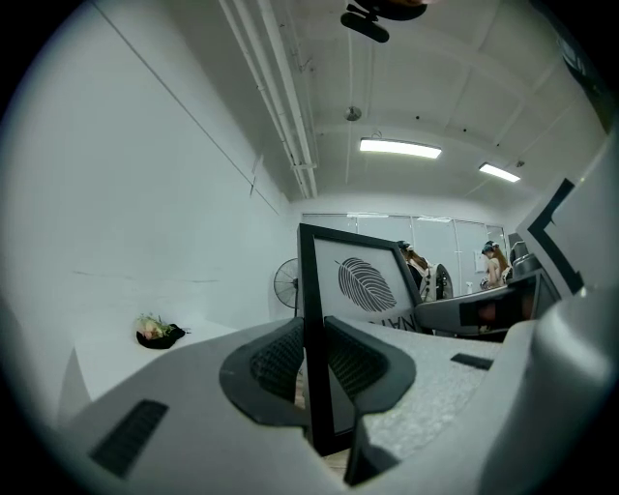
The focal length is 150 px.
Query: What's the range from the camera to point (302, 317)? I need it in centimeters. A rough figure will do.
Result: 11
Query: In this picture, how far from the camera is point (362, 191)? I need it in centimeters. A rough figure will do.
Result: 274
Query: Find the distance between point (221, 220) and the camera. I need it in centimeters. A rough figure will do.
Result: 115
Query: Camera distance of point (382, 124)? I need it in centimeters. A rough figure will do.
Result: 182
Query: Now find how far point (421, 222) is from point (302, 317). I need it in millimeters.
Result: 3291
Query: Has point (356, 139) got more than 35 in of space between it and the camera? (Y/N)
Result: Y
